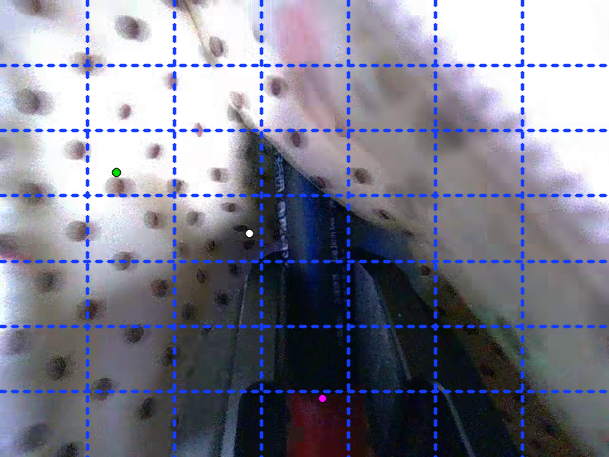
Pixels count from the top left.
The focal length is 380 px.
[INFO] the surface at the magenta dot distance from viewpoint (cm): 8
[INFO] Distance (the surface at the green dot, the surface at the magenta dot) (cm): 7
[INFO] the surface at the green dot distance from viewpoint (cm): 7
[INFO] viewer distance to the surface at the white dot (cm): 10
